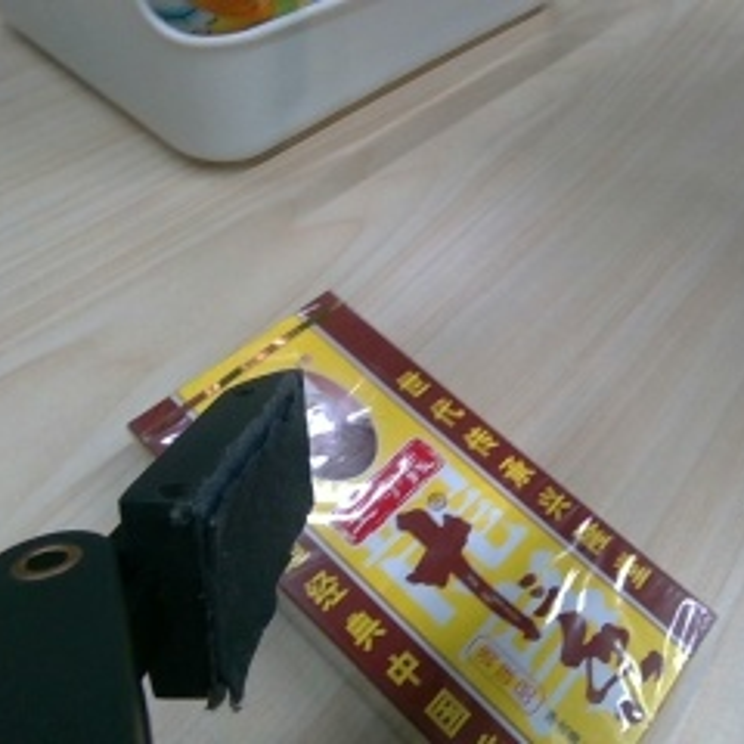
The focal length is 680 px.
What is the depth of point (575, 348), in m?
0.209
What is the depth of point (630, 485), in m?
0.186
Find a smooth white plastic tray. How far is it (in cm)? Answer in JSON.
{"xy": [224, 94], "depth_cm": 19.7}
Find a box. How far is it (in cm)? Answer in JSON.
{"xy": [500, 612], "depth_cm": 13.6}
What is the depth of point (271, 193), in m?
0.223
